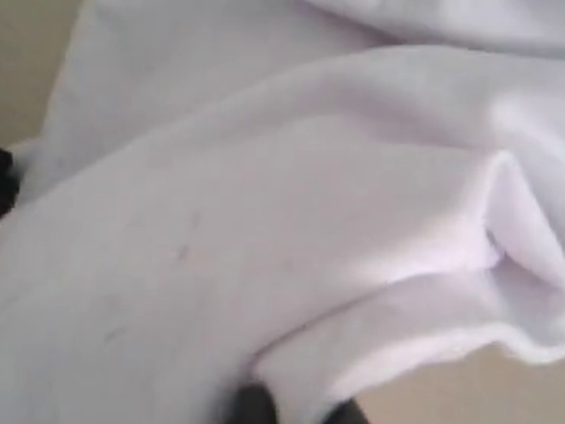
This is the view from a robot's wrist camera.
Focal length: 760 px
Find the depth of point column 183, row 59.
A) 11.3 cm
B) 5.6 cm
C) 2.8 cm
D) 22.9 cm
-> D) 22.9 cm
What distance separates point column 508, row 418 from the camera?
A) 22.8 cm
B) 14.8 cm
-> A) 22.8 cm
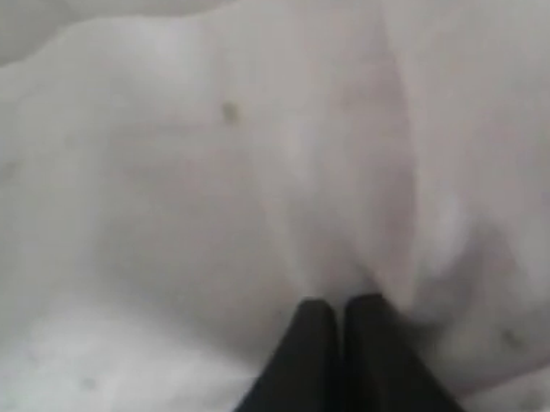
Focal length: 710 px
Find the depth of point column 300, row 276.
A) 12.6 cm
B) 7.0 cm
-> A) 12.6 cm
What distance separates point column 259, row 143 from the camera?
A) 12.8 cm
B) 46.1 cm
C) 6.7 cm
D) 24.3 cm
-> A) 12.8 cm
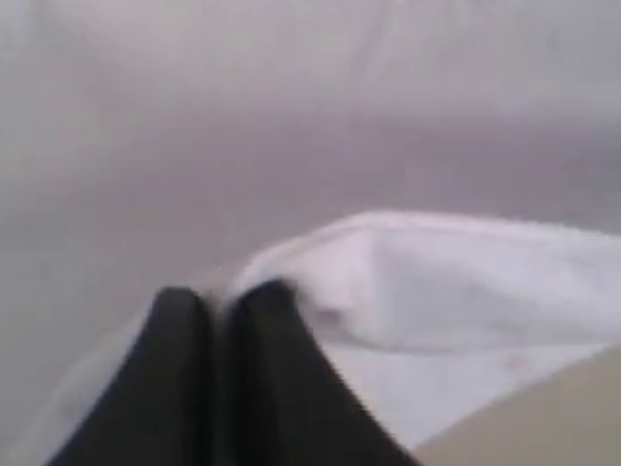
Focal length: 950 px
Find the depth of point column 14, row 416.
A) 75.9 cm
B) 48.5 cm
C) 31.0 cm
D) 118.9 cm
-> C) 31.0 cm
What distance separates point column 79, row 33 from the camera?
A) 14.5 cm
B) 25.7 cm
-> B) 25.7 cm
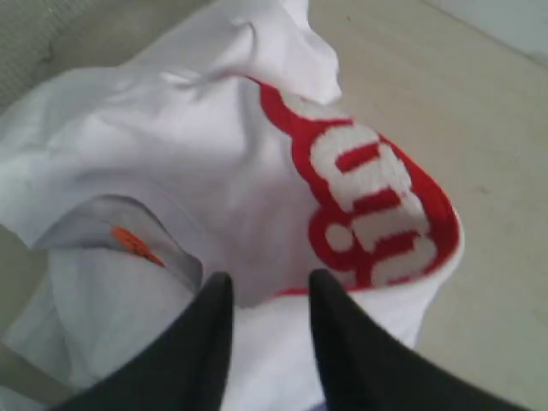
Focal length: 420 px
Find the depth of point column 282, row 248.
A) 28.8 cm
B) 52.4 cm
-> A) 28.8 cm
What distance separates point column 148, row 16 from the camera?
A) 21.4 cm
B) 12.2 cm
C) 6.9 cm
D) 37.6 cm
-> D) 37.6 cm
